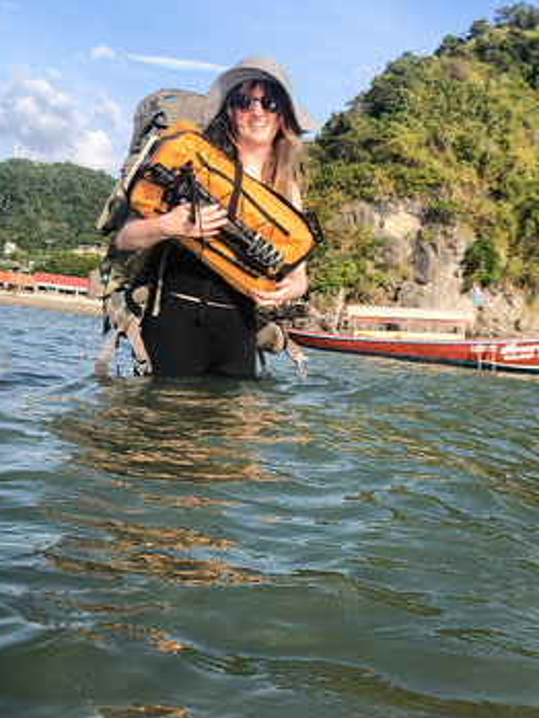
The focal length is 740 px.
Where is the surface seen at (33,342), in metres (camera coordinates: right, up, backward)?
(-3.71, 0.23, -11.98)

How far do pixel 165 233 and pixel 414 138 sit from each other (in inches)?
1714

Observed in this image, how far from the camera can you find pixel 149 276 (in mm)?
5309

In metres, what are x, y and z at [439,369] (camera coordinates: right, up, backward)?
(5.18, -0.33, -22.30)

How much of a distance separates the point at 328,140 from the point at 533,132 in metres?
14.9

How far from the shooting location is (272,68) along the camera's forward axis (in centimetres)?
497

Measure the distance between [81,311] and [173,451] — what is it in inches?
1967

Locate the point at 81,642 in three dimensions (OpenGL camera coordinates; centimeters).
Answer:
(-42, -64, -163)

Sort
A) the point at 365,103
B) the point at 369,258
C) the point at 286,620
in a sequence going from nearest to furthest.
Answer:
1. the point at 286,620
2. the point at 369,258
3. the point at 365,103

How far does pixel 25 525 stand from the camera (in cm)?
246

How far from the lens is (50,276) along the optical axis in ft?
213

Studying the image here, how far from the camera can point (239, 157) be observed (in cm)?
536

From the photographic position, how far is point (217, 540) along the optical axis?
2487 mm

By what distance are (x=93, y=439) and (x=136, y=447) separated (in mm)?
291

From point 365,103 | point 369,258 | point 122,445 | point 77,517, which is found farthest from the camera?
point 365,103

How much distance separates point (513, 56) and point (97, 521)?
68.7 metres

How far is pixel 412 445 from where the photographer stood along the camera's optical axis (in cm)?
490

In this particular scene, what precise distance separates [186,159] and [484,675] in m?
3.82

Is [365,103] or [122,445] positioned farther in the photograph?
[365,103]

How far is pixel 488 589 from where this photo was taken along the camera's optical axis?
7.43 ft

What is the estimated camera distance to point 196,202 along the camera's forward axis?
4552 millimetres

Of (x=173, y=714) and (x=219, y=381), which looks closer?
(x=173, y=714)

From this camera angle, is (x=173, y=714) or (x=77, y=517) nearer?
(x=173, y=714)
